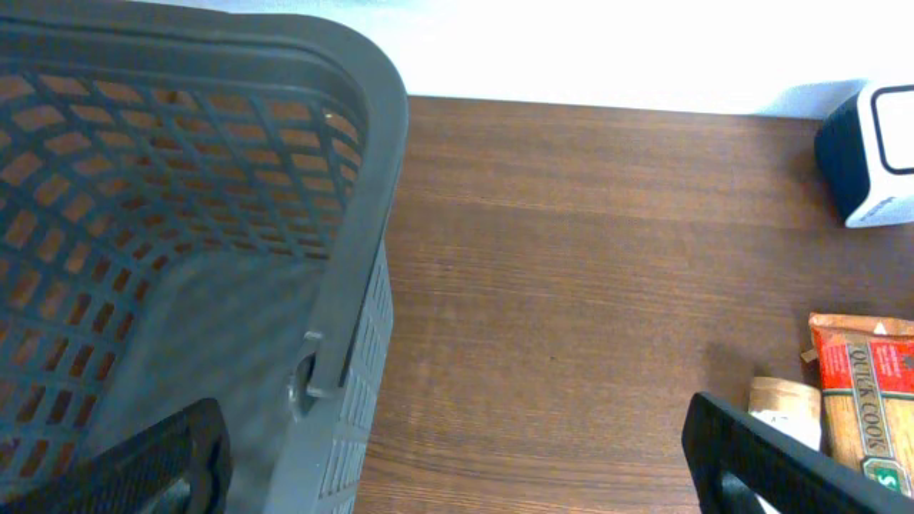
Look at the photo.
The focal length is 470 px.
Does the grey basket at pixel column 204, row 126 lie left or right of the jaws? left
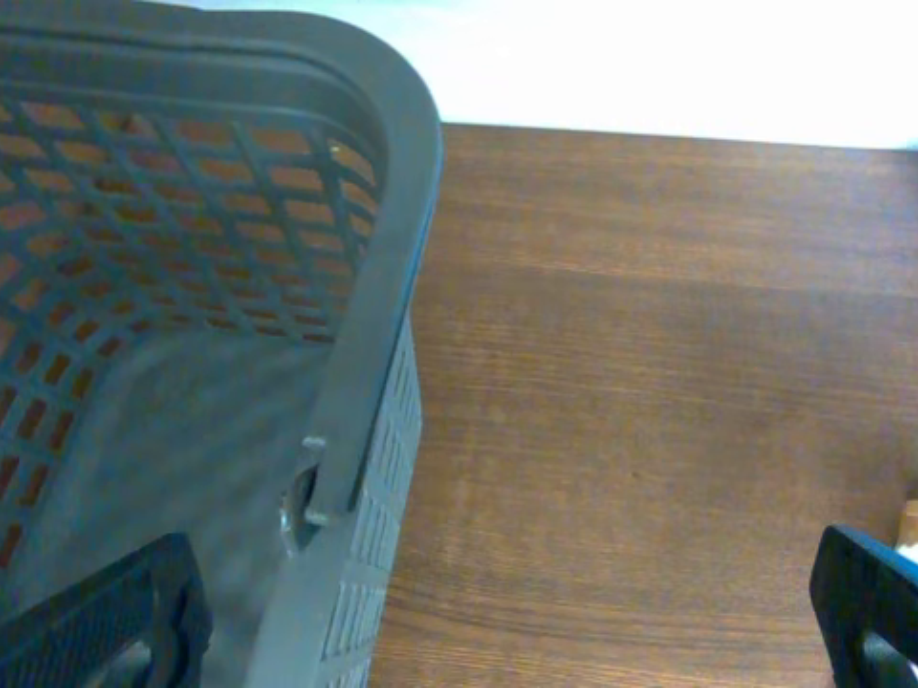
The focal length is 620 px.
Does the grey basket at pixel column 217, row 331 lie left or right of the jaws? left
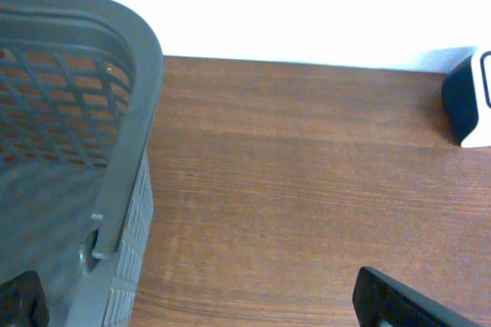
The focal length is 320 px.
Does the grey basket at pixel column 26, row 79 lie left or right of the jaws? left
